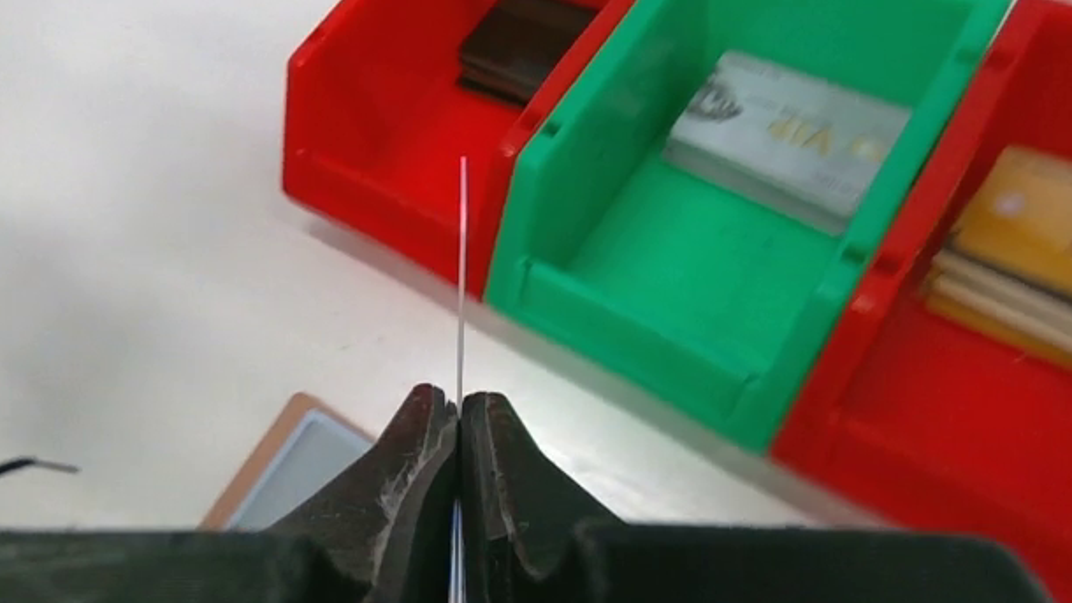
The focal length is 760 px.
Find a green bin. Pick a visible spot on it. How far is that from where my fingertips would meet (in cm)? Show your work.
Where the fingertips would meet: pixel (457, 406), depth ≈ 14.9 cm
Green bin: pixel (654, 271), depth ≈ 32.8 cm
Ahead = object depth − fingertip depth = 32.8 − 14.9 = 17.9 cm
Right of the fingertips ≈ 8.2 cm
Down from the fingertips ≈ -3.6 cm
Total distance = √(ahead² + right² + down²) = √(17.9² + 8.2² + (-3.6)²) = 20.0 cm
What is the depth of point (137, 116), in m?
0.448
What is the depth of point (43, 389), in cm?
37.6
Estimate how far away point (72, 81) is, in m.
0.476
